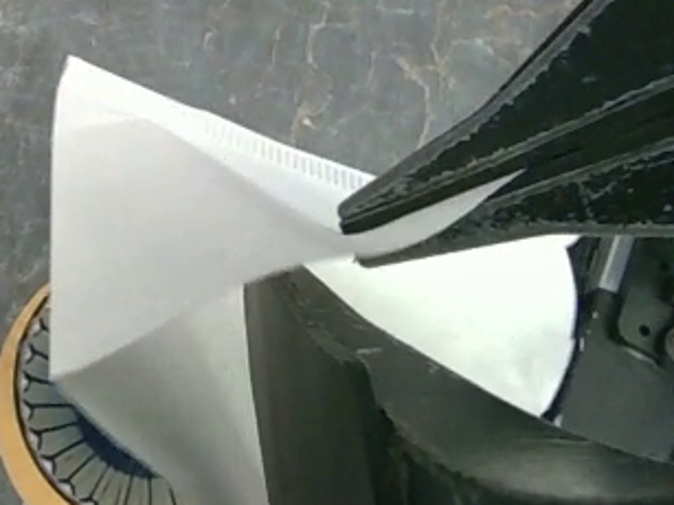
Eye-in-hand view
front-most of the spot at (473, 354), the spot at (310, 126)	the spot at (473, 354)
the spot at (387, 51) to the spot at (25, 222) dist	0.242 m
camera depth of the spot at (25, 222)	0.508 m
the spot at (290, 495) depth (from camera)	0.119 m
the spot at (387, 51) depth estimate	0.590 m
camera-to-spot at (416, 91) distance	0.586 m
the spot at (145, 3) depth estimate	0.560 m
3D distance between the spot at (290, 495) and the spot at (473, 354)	0.069 m
